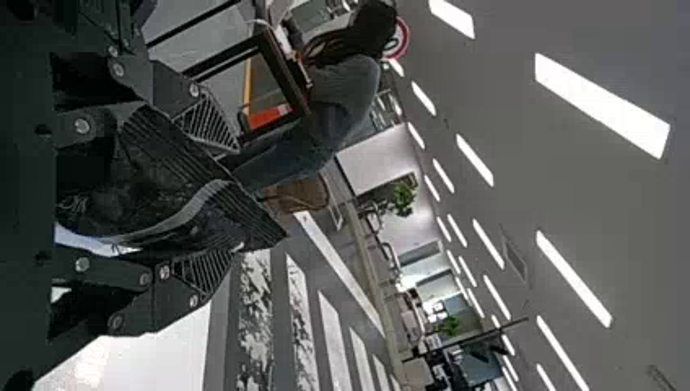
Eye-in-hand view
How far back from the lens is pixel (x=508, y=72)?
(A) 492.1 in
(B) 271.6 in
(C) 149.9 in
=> C
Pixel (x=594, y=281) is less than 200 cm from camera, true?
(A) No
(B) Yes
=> A
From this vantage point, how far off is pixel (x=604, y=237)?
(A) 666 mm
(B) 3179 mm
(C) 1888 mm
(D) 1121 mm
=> B
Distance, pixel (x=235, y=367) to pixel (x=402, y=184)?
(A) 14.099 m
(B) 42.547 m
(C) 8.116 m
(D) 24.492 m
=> C
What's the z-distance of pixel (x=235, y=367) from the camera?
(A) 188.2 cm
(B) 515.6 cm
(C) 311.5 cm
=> A
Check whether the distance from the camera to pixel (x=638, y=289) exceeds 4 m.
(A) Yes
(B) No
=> B
